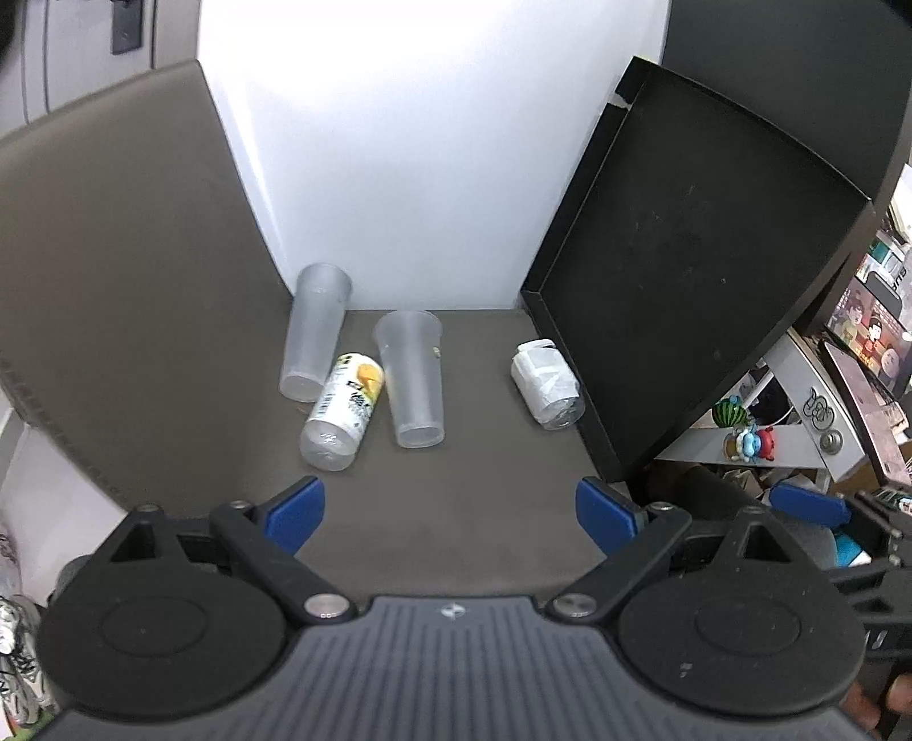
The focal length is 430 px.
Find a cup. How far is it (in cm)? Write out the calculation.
Position in the image: (406, 338)
Opposite edges: (386, 379), (441, 378)
Size in the image = √((441 - 386)² + (379 - 378)²) = 55 px
Actual size ≈ 6.3 cm
Distance from the camera = focal length × actual size / size in the image = 430 × 6.3 / 55 = 49.3 cm
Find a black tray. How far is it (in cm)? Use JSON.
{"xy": [698, 227], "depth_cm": 36.6}
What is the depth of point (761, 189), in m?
0.283
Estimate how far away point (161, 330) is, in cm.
28.1
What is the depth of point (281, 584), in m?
0.063
